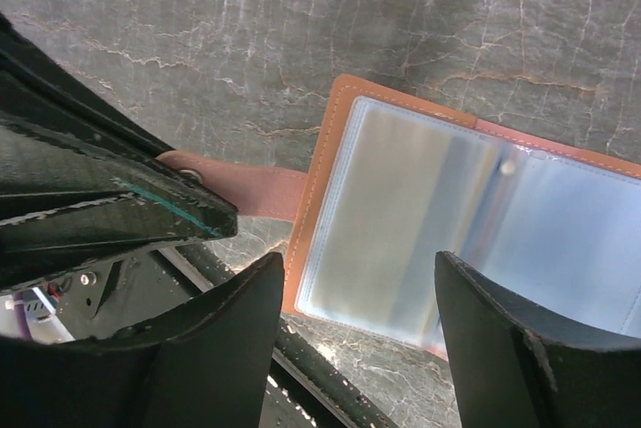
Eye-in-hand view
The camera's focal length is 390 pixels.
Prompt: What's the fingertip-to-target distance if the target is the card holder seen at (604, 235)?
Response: approx 0.092m

